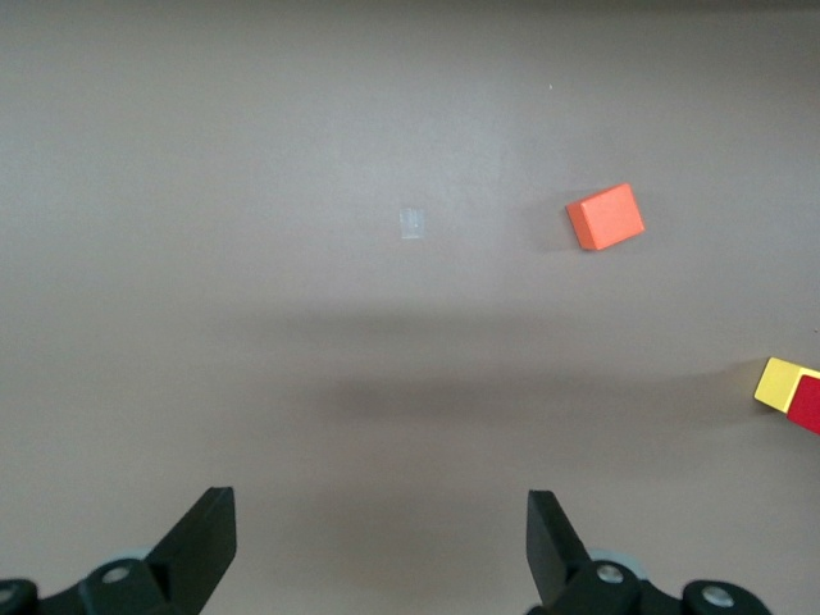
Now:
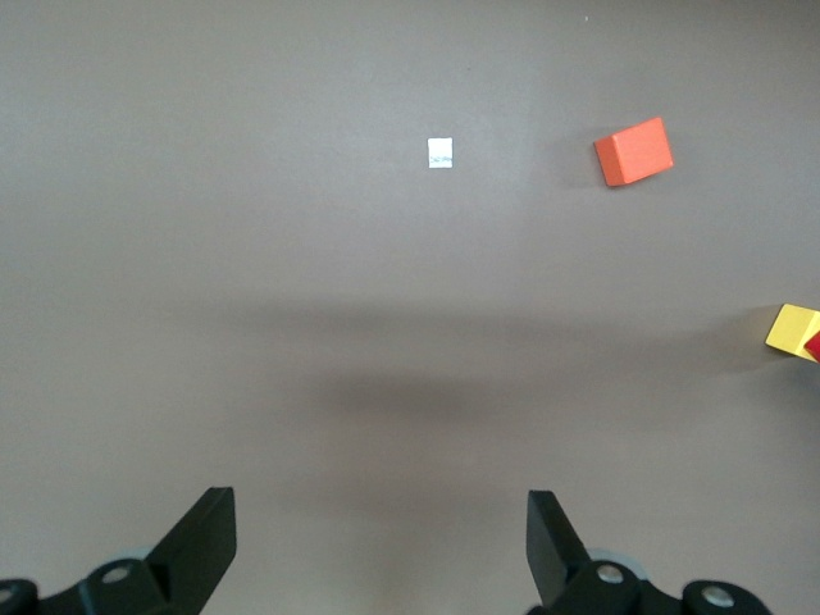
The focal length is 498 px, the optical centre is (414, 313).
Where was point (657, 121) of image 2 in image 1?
[625, 187]
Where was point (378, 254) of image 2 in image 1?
[355, 325]
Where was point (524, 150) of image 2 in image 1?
[496, 217]
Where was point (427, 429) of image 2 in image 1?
[412, 497]
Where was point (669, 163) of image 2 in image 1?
[640, 228]
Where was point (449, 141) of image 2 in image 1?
[420, 212]
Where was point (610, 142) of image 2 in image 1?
[579, 209]
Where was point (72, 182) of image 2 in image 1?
[50, 267]
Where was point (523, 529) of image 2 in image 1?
[516, 595]
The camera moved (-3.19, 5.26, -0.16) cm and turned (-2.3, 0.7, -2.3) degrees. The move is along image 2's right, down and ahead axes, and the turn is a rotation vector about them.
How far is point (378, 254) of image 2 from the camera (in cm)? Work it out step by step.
In image 1: (355, 325)
Lens distortion: small
Corrected for the turn = (355, 325) rotated by (2.3, -0.7, 2.3) degrees = (349, 303)
Parallax in y = 303 - 254 = 49 px
Pixels from centre = 303 - 313 = -10 px
Depth = (focal length * move down - pixels from centre * move ahead) / parallax = (498 * 5.26 - (-10) * (-0.16)) / 49 = (2619.48 - 1.6) / 49 = 2617.88 / 49 = 53.4 cm
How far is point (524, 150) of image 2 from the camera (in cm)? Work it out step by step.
In image 1: (496, 217)
Lens distortion: small
Corrected for the turn = (496, 217) rotated by (2.3, -0.7, 2.3) degrees = (495, 200)
Parallax in y = 200 - 150 = 50 px
Pixels from centre = 200 - 313 = -113 px
Depth = (focal length * move down - pixels from centre * move ahead) / parallax = (498 * 5.26 - (-113) * (-0.16)) / 50 = (2619.48 - 18.08) / 50 = 2601.4 / 50 = 52.0 cm
